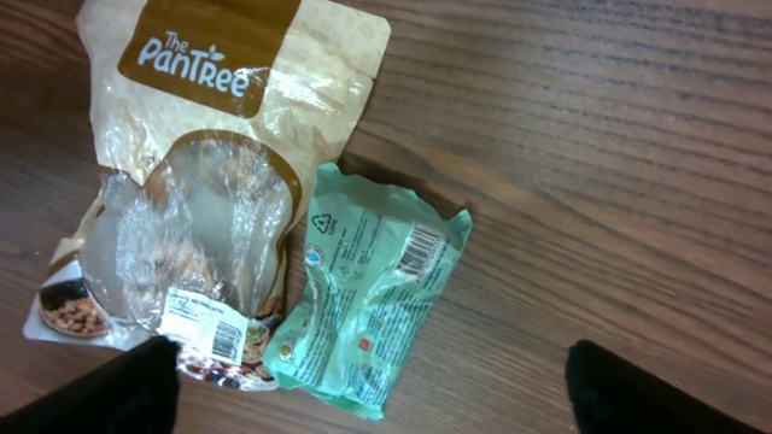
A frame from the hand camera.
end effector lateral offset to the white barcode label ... Left 0.088 metres
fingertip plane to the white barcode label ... 0.099 metres
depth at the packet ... 0.194 metres
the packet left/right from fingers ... Left 0.007 metres
